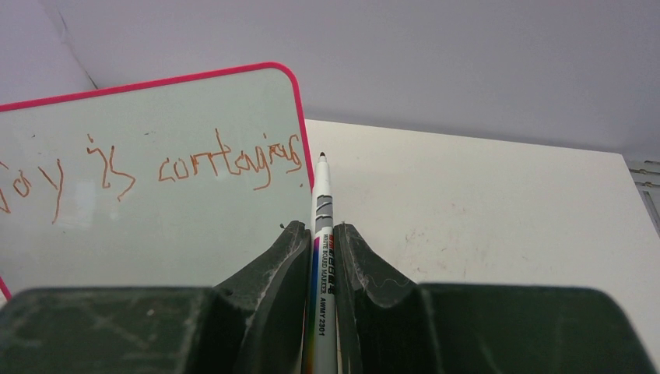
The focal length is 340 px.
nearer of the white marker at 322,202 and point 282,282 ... point 282,282
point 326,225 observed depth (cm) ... 13
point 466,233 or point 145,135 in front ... point 145,135
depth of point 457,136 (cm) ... 64
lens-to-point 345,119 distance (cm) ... 70
